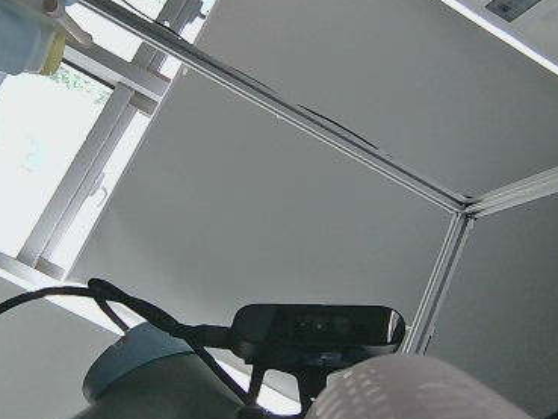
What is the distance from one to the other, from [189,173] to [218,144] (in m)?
0.151

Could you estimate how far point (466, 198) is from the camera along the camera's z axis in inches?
55.94

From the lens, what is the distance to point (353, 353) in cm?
34.8

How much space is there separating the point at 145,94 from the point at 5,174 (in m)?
0.601

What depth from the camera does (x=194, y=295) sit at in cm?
244.9

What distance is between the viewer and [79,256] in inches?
94.00

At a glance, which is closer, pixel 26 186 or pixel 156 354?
pixel 156 354

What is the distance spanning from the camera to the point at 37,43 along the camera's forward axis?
672 mm

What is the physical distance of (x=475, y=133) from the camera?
2.860m

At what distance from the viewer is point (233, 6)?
2.700 metres

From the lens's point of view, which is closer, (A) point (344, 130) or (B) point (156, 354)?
(B) point (156, 354)

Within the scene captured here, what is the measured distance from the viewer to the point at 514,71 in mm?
2927

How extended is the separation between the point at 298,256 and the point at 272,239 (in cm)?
11.2

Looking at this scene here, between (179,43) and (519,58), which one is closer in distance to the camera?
(179,43)

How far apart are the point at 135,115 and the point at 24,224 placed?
58.3 centimetres

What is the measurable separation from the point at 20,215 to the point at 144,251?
510 millimetres

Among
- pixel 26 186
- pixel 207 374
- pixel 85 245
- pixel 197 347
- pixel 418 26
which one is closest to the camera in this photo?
pixel 197 347

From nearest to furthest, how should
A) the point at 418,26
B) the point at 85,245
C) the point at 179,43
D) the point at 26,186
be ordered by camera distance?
the point at 179,43, the point at 85,245, the point at 26,186, the point at 418,26

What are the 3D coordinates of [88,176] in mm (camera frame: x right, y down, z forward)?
(-713, -125, 2611)

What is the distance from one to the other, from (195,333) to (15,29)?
0.415 metres

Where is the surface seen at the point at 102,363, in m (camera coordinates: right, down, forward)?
(-0.104, 0.091, 0.414)

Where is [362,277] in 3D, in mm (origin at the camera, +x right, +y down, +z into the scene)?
(305, 250, 2602)

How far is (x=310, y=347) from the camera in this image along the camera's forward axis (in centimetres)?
34.9
